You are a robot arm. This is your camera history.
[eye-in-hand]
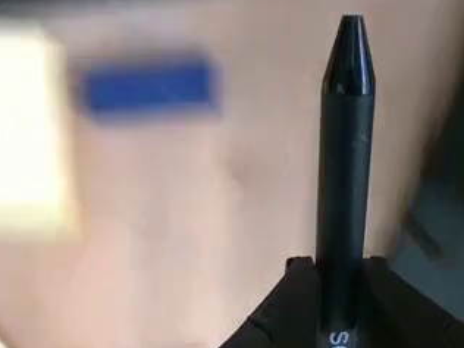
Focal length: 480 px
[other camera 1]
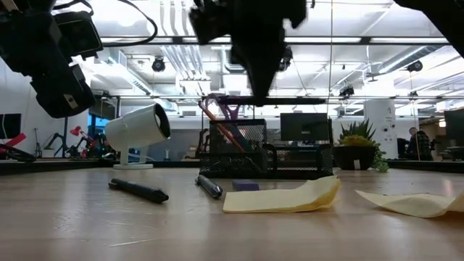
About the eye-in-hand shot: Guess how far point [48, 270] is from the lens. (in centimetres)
Point [48, 270] appears at a camera distance of 21 cm.
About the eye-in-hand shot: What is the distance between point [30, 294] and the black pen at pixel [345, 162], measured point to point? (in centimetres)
distance from point [30, 294] to the black pen at pixel [345, 162] is roughly 17 cm
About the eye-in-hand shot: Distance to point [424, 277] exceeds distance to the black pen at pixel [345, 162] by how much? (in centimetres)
Subtracting the depth of the black pen at pixel [345, 162] from that of point [424, 277] gives 13 cm.
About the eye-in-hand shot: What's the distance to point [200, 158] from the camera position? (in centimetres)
Looking through the camera, point [200, 158] is about 20 cm away.
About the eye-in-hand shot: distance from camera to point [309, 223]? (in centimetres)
Measured from the camera, point [309, 223] is 21 cm away.
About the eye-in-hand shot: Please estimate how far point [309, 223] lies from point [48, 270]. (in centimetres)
The segment joining point [309, 223] and point [48, 270] has a length of 11 cm.
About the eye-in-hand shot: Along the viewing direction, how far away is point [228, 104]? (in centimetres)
The range from the camera to point [228, 104] is 19 cm.
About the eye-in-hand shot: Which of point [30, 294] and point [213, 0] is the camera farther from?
In terms of distance to the camera, between point [30, 294] and point [213, 0] the larger belongs to point [30, 294].
